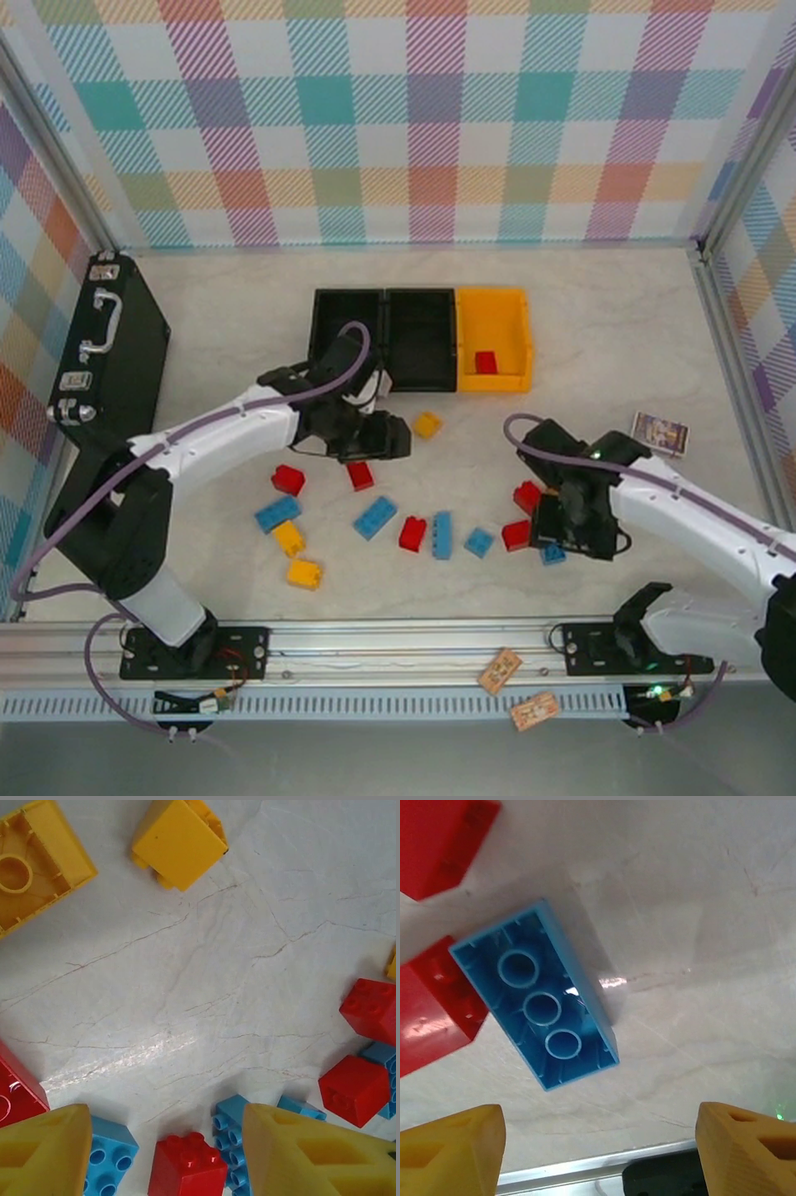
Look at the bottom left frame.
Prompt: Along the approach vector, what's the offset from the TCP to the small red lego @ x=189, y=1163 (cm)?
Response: ~5.0 cm

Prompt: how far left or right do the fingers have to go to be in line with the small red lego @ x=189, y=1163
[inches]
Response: 0.5 in to the right

